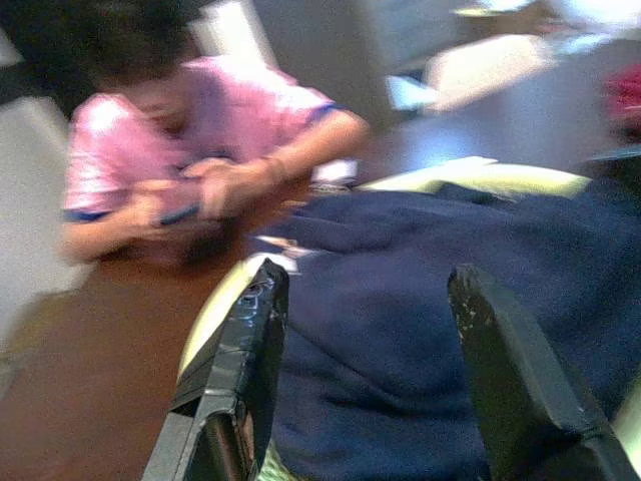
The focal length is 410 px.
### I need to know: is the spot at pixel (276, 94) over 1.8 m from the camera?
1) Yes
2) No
2)

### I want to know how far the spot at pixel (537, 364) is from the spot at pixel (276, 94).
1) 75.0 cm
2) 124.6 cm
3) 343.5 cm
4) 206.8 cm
1)

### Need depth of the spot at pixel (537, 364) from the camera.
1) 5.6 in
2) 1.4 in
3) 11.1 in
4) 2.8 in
4)

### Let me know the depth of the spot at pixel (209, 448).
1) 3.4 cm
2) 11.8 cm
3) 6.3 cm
3)

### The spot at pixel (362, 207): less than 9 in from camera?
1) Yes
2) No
2)

